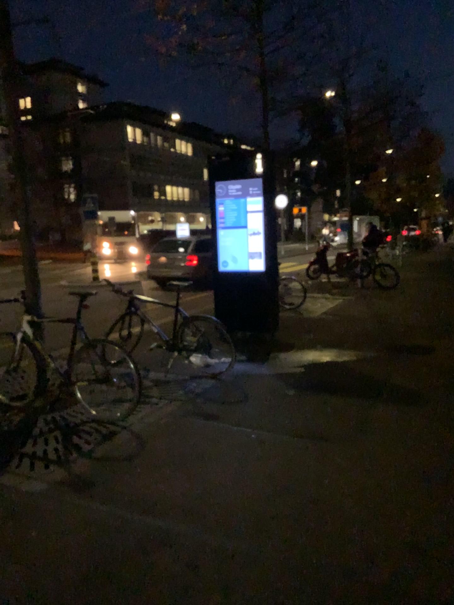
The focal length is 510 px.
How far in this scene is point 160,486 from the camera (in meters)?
2.97

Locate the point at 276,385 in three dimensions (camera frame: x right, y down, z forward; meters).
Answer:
(0.48, 0.85, 4.85)

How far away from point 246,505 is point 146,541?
578mm

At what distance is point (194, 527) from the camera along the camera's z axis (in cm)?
257

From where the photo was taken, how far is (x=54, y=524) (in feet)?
8.50

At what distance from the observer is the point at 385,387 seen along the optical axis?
4.73 meters

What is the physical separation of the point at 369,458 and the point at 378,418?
750mm

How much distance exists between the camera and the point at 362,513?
8.78 ft

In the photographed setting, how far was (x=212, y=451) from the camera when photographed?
3.44 metres

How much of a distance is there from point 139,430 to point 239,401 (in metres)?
0.96

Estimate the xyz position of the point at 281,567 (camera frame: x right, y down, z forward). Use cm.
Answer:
(25, 121, 226)

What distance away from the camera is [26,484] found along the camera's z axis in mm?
3010

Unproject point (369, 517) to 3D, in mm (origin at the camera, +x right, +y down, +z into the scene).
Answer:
(741, 1151, 2631)

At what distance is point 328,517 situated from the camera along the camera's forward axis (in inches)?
104

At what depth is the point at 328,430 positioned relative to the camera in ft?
12.4

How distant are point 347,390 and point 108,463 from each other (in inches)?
92.8
